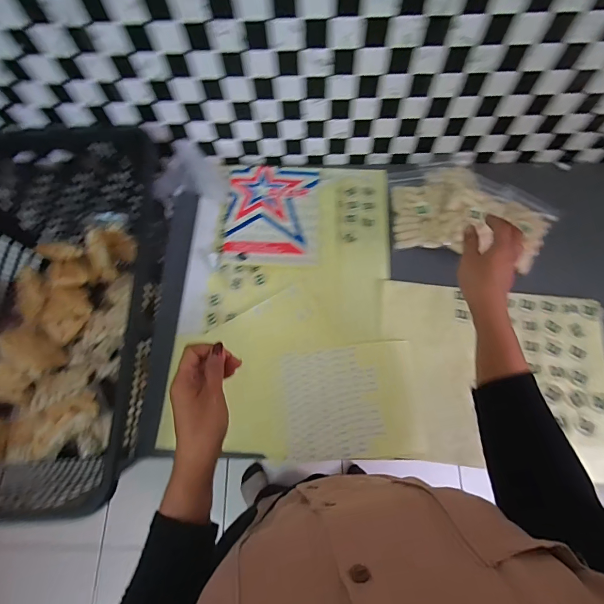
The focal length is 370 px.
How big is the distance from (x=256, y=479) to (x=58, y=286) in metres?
0.88

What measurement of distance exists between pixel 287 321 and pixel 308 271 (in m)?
0.09

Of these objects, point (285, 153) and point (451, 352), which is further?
point (285, 153)

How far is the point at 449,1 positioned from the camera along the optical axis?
17.00 inches

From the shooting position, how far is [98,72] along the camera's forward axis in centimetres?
52.0

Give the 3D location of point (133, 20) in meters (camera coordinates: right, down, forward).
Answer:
(-0.207, -0.345, 0.455)

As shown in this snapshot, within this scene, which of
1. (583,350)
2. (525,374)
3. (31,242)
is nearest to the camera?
(525,374)

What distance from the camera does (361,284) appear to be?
1.938 feet

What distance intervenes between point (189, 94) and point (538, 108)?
528 mm

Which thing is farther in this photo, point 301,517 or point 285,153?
point 285,153

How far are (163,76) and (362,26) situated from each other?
27.8cm

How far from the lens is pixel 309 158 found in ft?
2.18

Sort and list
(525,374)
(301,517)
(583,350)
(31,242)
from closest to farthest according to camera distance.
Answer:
(301,517) → (525,374) → (583,350) → (31,242)

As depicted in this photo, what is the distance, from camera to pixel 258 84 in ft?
1.75

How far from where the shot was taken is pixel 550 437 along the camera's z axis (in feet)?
1.29

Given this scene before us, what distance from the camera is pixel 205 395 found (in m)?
0.38

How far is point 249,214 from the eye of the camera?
64.3 centimetres

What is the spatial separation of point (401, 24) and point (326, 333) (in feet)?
1.36

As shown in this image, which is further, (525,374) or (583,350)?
(583,350)

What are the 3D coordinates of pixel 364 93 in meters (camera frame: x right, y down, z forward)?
(0.091, -0.304, 0.544)

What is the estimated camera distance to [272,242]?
2.020ft

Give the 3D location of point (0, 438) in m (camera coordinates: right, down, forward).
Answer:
(-0.543, 0.246, 0.670)

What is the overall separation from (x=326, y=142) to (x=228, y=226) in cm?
21.9
